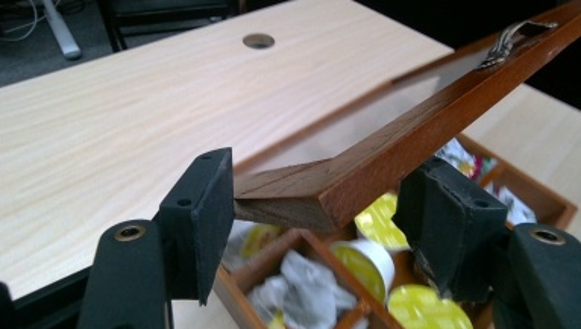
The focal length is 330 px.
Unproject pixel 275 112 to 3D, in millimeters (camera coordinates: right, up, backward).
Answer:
(-18, 62, -395)

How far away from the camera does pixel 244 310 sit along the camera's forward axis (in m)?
0.196

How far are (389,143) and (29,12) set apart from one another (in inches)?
88.29

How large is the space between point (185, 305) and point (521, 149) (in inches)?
15.64

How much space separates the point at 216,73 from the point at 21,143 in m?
0.228

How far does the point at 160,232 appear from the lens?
0.229ft

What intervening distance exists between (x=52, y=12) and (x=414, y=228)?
6.594 feet

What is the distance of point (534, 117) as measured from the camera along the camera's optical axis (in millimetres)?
430

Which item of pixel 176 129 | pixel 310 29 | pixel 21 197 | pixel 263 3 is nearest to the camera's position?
pixel 21 197

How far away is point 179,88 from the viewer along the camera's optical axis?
41.3 centimetres

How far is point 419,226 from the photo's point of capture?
89 millimetres

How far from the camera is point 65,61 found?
145.2cm

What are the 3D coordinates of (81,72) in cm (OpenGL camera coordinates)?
(-27.1, 12.0, -42.0)

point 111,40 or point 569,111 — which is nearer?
point 569,111

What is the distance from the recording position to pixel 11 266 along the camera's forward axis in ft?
0.830

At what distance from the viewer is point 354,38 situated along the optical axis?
53.3cm

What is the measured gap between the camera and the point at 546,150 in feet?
1.274

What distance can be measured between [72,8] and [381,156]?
7.417ft

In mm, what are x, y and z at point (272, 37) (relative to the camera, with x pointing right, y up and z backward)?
(-29, 201, -516)

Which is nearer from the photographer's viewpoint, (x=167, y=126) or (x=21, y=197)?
(x=21, y=197)

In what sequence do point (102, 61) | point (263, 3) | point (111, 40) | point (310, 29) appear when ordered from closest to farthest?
point (102, 61) → point (310, 29) → point (111, 40) → point (263, 3)

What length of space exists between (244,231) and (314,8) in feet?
1.641
